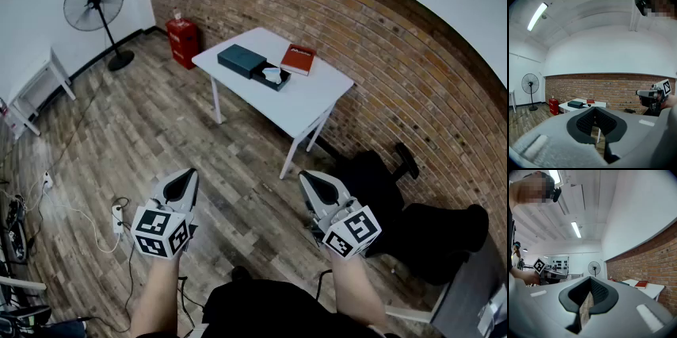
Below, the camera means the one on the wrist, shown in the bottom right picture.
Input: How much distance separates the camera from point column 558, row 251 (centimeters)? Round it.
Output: 362 centimeters.
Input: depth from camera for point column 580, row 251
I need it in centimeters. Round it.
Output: 357 centimeters.
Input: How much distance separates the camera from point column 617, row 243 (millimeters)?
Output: 1412 millimeters.
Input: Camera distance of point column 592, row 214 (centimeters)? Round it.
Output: 179 centimeters.
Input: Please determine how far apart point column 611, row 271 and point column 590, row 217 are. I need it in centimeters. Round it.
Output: 272 centimeters.
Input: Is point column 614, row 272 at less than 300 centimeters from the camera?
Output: Yes.
